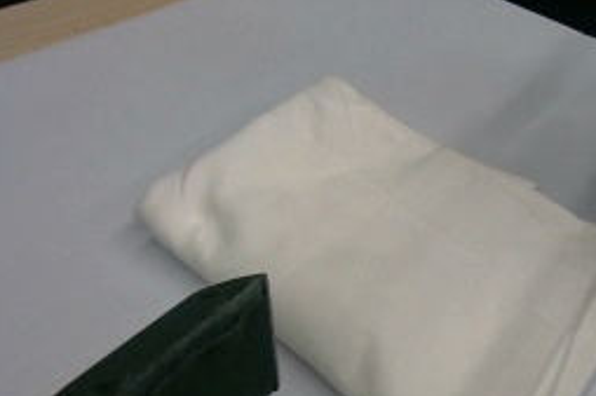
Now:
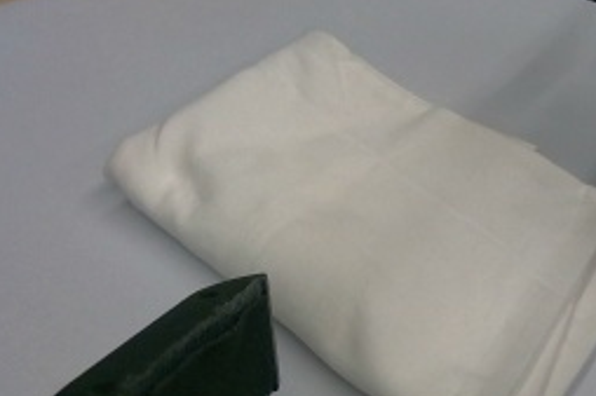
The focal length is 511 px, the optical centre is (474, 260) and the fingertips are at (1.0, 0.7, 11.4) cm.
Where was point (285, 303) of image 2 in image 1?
[302, 336]
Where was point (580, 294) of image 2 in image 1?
[578, 324]
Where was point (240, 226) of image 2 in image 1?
[261, 264]
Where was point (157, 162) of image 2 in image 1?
[183, 204]
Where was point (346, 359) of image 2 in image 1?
[359, 390]
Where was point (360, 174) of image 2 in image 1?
[371, 213]
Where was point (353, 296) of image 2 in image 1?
[366, 330]
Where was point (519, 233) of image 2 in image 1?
[520, 267]
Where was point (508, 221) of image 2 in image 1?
[509, 256]
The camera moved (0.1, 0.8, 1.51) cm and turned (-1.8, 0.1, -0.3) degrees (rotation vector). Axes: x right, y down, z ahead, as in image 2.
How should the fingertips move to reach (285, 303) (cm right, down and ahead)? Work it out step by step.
Match in image 1: (302, 336)
Lens distortion: small
Corrected for the turn = (302, 336) rotated by (1.8, -0.1, 0.3) degrees = (301, 319)
Parallax in x = 301 − 285 = 16 px
Pixels from centre = 301 − 474 = -173 px
Depth = (focal length × move right − pixels from centre × move ahead) / parallax = (511 × 0.1 − (-173) × 1.51) / 16 = (51.1 − (-261.23)) / 16 = 312.33 / 16 = 19.5 cm
Right of the camera = (x − centre x) × depth / focal length = (285 − 474) × 19.5 / 511 = -7.2 cm
Down from the camera = (y − centre y) × depth / focal length = (303 − 260) × 19.5 / 511 = 1.6 cm
From the fingertips = (right, down, depth) − fingertips = (-7.2, 1.6, 19.5) − (1.0, 0.7, 11.4) = (-8.2, 0.9, 8.1) cm
Between the fingers? no
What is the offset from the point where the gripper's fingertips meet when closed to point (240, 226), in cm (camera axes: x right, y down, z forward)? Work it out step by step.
Match in image 1: (261, 264)
Lens distortion: small
Corrected for the turn = (261, 264) rotated by (1.8, -0.1, 0.3) degrees = (260, 247)
Parallax in y = 247 − 226 = 21 px
Pixels from centre = 247 − 260 = -13 px
Depth = (focal length × move down − pixels from centre × move ahead) / parallax = (511 × 0.8 − (-13) × 1.51) / 21 = (408.8 − (-19.63)) / 21 = 428.43 / 21 = 20.4 cm
Right of the camera = (x − centre x) × depth / focal length = (240 − 474) × 20.4 / 511 = -9.3 cm
Down from the camera = (y − centre y) × depth / focal length = (226 − 260) × 20.4 / 511 = -1.4 cm
From the fingertips = (right, down, depth) − fingertips = (-9.3, -1.4, 20.4) − (1.0, 0.7, 11.4) = (-10.3, -2.1, 9.0) cm
Between the fingers? no
